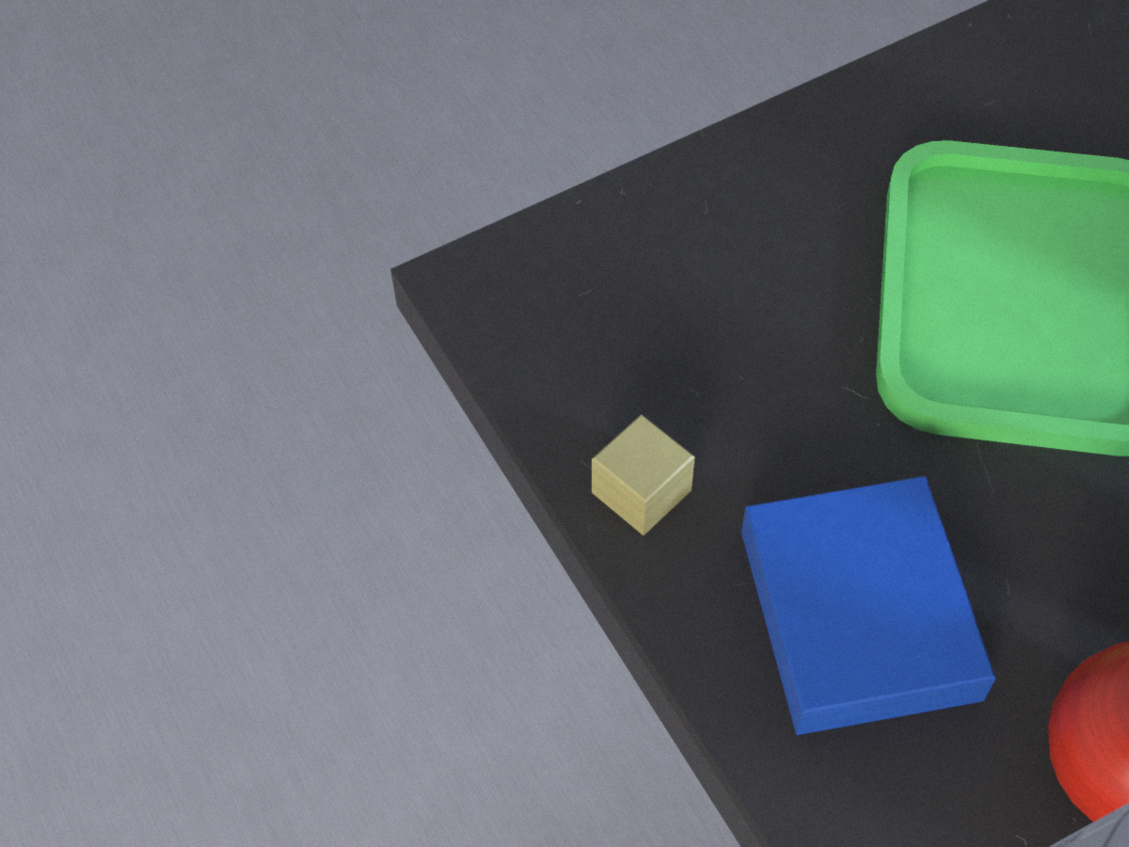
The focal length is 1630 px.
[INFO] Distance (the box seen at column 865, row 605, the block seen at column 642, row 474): 9.1 centimeters
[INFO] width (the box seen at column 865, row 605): 7.0 centimeters
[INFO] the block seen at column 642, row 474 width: 3.5 centimeters
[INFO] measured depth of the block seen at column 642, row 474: 58.7 centimeters
